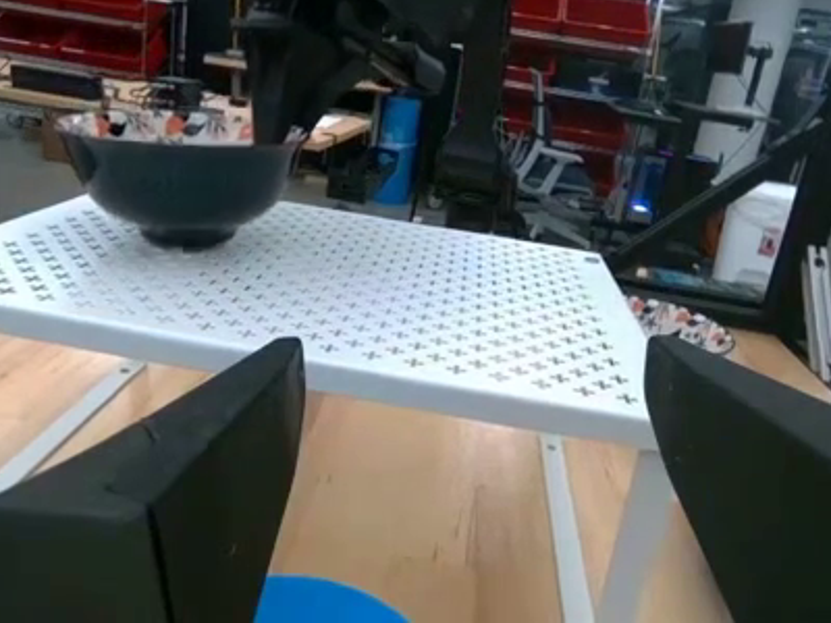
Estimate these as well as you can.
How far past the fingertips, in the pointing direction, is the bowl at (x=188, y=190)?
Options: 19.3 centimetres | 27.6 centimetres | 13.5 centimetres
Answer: 19.3 centimetres
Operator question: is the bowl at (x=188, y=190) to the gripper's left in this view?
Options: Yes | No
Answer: Yes
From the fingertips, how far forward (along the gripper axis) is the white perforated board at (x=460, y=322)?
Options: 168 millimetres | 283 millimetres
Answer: 168 millimetres
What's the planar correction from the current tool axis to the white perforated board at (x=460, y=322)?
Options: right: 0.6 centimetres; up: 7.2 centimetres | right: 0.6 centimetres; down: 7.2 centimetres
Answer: right: 0.6 centimetres; down: 7.2 centimetres
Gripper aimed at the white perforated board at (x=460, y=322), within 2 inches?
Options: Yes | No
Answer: No
